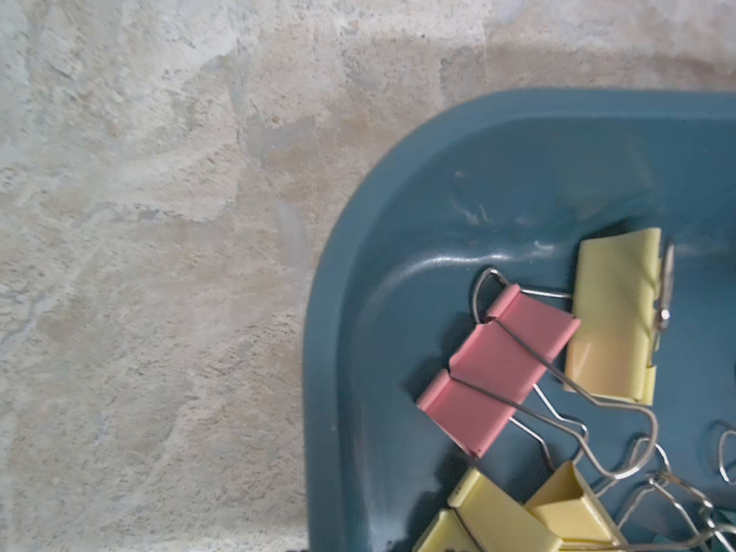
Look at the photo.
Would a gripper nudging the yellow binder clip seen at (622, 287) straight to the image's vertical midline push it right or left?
Left
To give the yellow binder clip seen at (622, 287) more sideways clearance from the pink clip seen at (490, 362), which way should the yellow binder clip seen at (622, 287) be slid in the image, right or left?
Right
